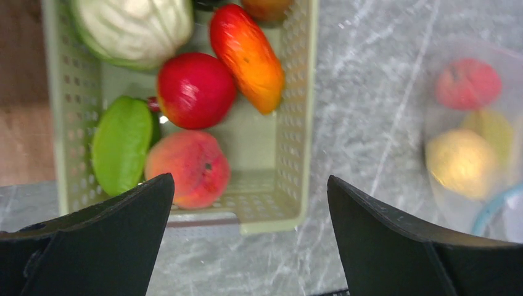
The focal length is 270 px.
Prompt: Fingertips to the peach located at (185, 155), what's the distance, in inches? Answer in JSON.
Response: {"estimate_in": 4.1}

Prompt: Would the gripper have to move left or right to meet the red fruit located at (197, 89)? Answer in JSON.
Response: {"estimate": "left"}

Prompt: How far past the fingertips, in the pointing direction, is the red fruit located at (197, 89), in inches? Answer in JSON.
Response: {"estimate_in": 4.2}

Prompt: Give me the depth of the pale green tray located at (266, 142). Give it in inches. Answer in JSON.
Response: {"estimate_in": 12.8}

